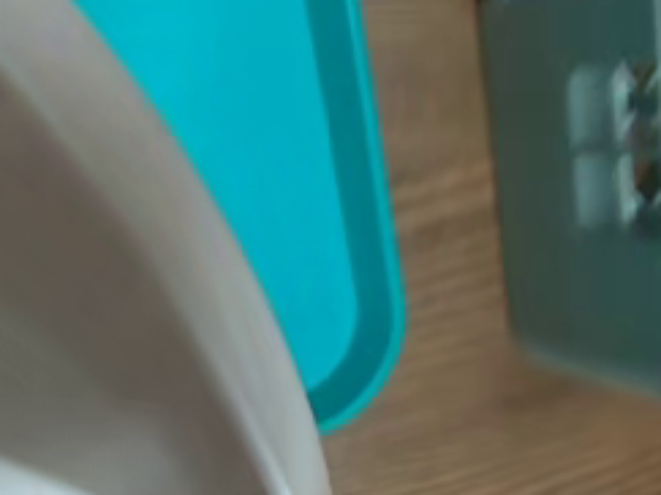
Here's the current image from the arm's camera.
Q: Depth order question: does point (281, 31) come after point (504, 439) going away from the camera?
A: No
Q: please estimate depth for point (194, 99)
Give it in millimeters. Leave out the unit.
A: 334
Q: From this vantage point, how far off is point (297, 197) (millimeters)? Leave out the unit.
A: 354
